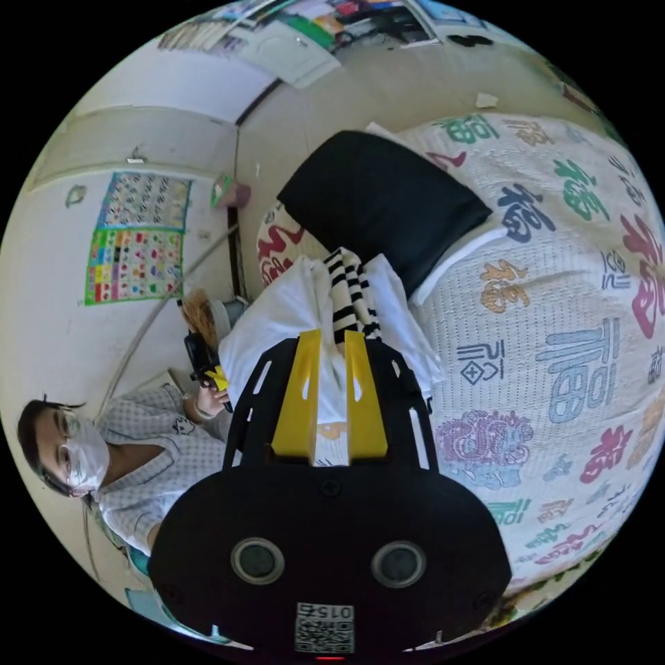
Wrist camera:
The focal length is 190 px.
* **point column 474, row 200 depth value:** 0.132 metres
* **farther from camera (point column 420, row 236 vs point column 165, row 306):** Point column 165, row 306
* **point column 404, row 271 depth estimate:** 0.189 metres
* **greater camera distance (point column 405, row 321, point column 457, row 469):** Point column 457, row 469
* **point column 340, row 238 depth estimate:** 0.225 metres
